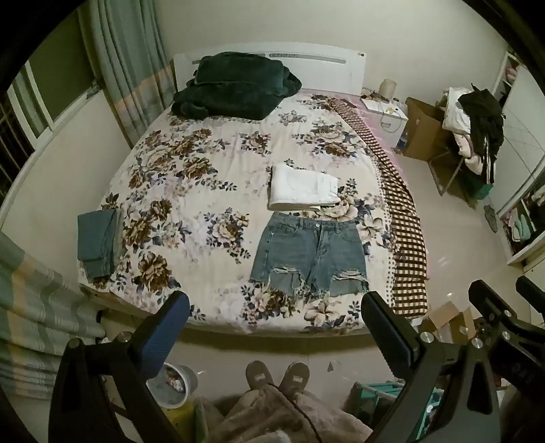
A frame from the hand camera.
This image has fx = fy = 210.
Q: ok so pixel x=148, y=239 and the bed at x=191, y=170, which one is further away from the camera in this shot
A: The bed at x=191, y=170.
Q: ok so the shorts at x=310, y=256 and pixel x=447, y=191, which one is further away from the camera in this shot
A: Pixel x=447, y=191.
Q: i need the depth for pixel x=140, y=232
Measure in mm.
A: 915 mm.
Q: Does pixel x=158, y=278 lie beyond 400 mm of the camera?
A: Yes.
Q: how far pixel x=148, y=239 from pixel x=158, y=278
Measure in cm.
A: 21.0 cm.
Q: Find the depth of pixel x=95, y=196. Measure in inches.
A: 46.5 in.
